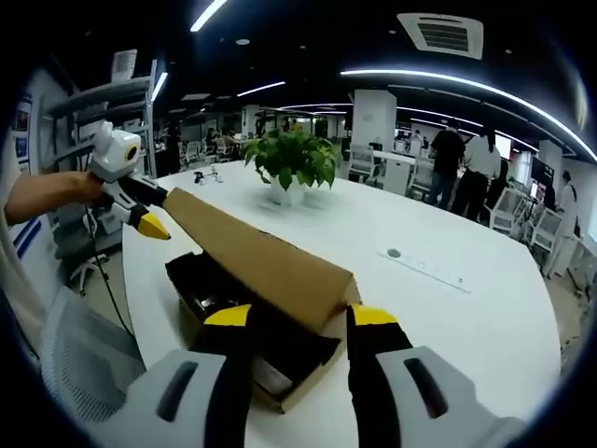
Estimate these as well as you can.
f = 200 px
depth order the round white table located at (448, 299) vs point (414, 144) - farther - point (414, 144)
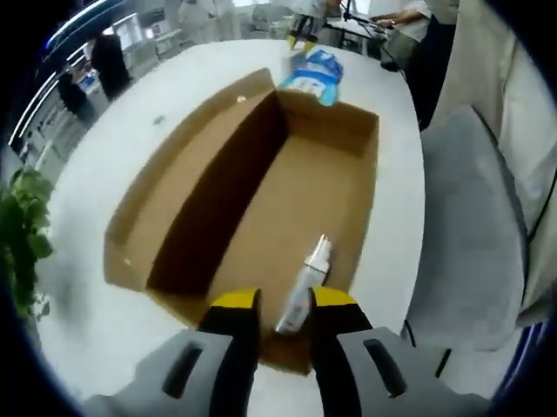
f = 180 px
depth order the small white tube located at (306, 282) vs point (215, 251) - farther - point (215, 251)
